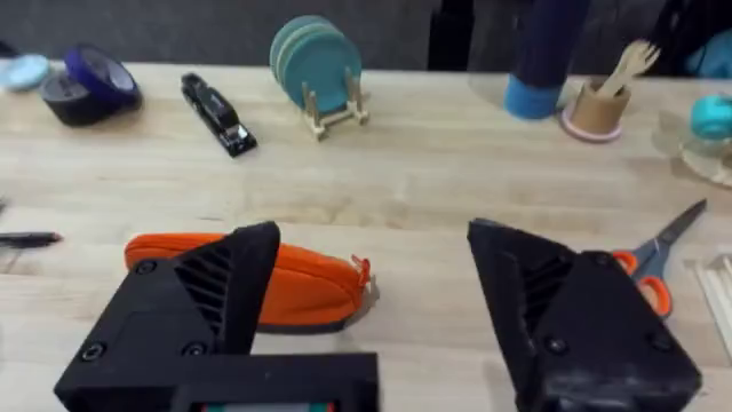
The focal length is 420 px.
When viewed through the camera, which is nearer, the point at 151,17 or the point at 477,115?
the point at 477,115

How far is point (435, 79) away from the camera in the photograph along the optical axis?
2.206 feet

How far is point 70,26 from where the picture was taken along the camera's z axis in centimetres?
254.0

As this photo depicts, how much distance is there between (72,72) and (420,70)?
1832 mm

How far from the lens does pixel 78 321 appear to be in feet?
1.426

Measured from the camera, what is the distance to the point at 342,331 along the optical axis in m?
0.420

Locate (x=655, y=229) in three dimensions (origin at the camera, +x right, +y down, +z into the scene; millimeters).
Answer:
(330, 34, 484)

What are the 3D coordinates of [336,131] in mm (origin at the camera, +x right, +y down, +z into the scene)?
(-50, -100, 602)

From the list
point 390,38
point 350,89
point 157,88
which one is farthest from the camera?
point 390,38

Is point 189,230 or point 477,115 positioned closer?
point 189,230

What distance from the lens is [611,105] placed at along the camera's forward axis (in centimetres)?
53.2

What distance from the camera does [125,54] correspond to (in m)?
2.364

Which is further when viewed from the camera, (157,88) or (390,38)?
(390,38)

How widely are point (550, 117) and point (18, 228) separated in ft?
2.347

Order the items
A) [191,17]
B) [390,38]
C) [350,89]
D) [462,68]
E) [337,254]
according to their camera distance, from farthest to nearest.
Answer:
[191,17], [390,38], [462,68], [350,89], [337,254]

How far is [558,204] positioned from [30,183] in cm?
68.3

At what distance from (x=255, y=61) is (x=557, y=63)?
6.731ft

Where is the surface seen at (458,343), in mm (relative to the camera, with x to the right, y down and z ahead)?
(85, 141, 409)

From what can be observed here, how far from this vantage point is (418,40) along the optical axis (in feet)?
7.759

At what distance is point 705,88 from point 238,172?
2.330 feet

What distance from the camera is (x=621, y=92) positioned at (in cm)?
54.8

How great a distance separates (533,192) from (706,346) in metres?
0.226

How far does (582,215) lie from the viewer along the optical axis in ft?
1.636
